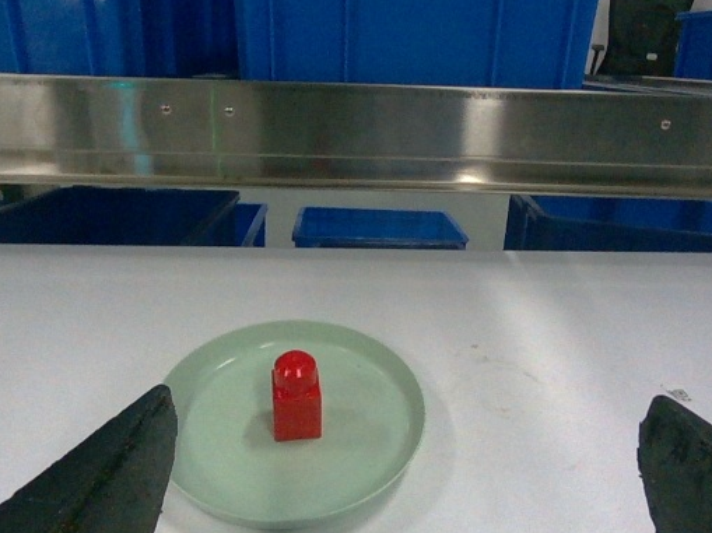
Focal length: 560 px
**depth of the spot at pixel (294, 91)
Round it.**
about 49 cm

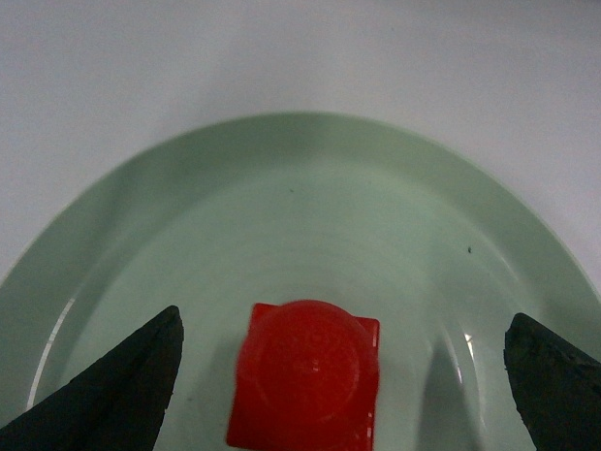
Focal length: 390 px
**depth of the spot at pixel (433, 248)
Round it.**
about 14 cm

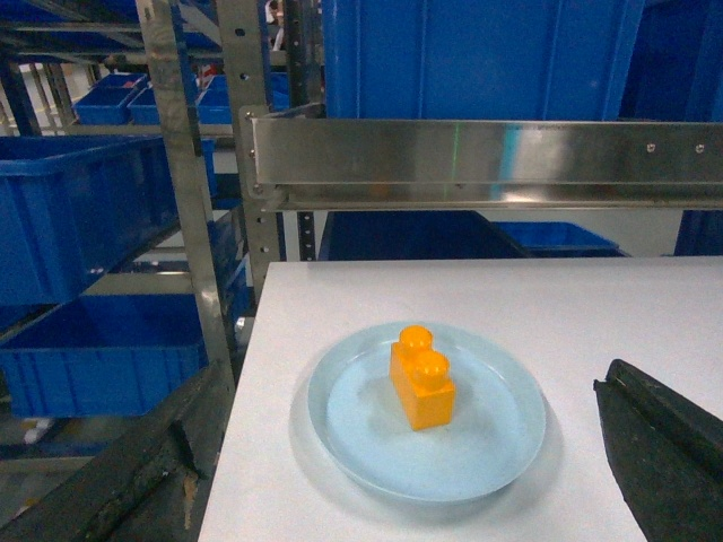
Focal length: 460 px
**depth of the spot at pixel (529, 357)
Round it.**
about 42 cm

